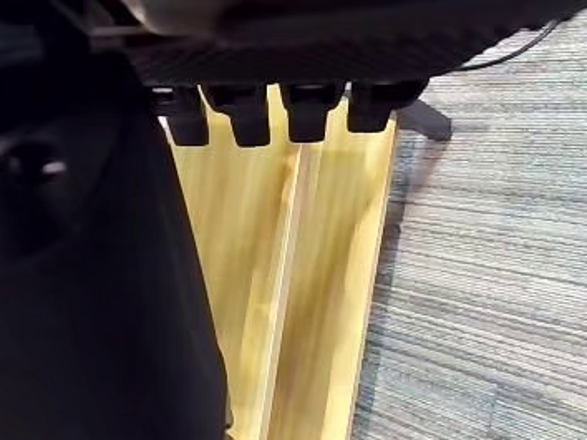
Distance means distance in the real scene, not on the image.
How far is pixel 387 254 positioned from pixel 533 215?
0.561 ft

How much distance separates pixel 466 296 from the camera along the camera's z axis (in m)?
0.596

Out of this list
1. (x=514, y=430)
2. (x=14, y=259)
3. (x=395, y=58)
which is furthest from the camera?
(x=514, y=430)

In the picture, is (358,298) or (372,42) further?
(358,298)

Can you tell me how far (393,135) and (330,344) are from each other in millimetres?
245

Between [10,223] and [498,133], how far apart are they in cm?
60.5

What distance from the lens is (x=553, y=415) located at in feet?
1.798

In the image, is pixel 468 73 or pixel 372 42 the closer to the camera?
pixel 372 42

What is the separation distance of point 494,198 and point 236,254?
331mm

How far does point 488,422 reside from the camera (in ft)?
1.903

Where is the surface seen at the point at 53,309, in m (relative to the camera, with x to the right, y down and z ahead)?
(-0.024, 0.009, 0.048)

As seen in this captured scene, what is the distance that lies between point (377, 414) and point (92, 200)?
663mm

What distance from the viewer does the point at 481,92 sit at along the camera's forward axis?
1.943 ft

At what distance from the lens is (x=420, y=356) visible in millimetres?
622

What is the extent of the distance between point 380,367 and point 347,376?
0.300ft

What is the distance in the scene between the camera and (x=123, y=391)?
54 mm

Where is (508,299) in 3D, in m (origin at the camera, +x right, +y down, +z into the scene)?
(0.239, 0.088, 0.574)

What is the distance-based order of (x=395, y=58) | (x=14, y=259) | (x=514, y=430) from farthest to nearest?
1. (x=514, y=430)
2. (x=395, y=58)
3. (x=14, y=259)

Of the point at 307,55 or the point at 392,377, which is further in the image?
the point at 392,377

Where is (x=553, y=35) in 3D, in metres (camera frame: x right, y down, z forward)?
(0.278, -0.198, 0.555)

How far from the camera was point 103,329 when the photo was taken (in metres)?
0.051

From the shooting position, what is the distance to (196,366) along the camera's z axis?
2.43 inches

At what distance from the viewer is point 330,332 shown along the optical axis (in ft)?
1.886
